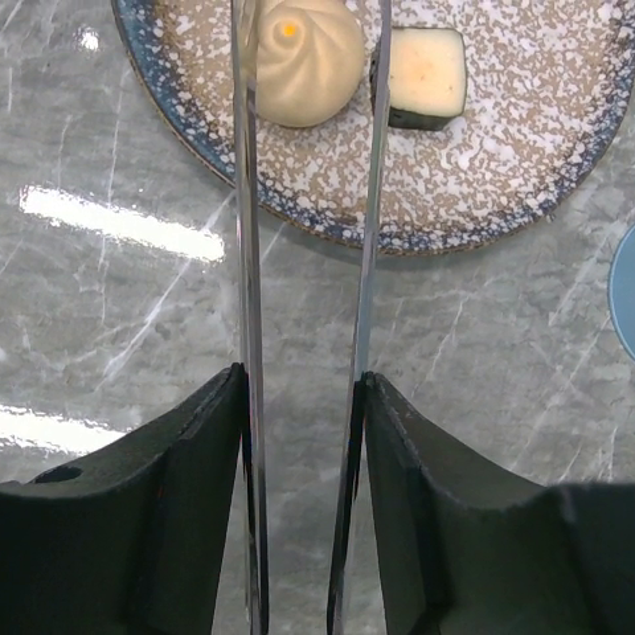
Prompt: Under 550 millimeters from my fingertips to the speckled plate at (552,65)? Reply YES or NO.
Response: YES

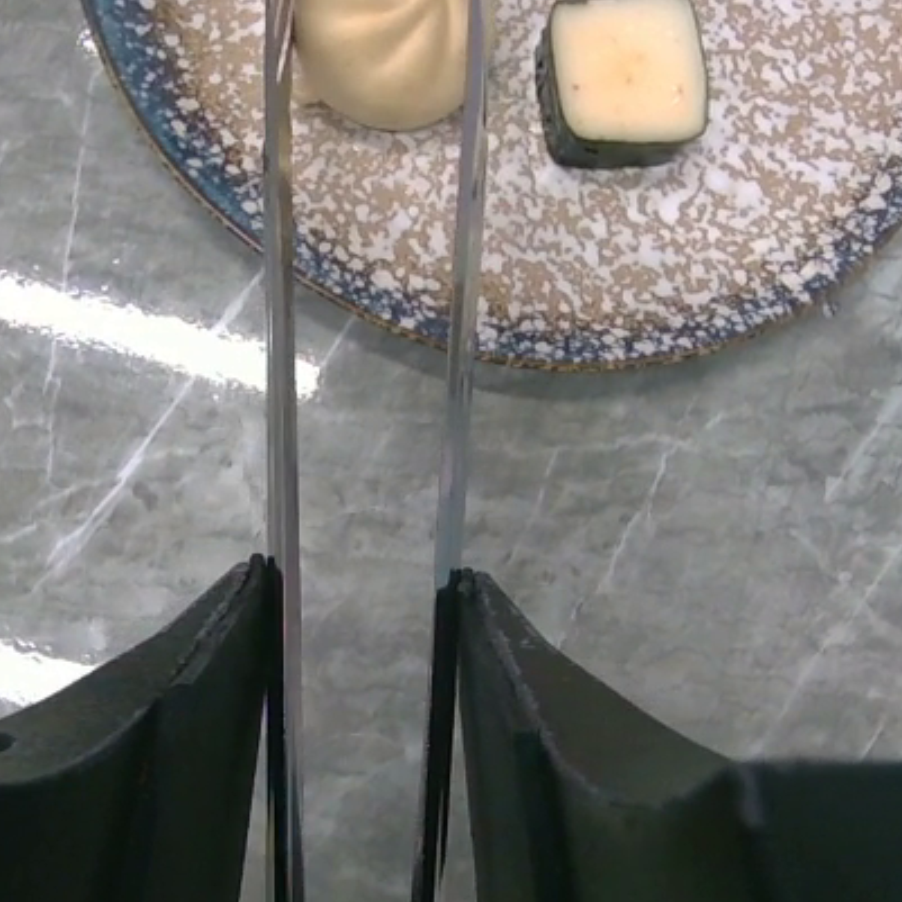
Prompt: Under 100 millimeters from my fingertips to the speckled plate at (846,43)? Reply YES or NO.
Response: NO

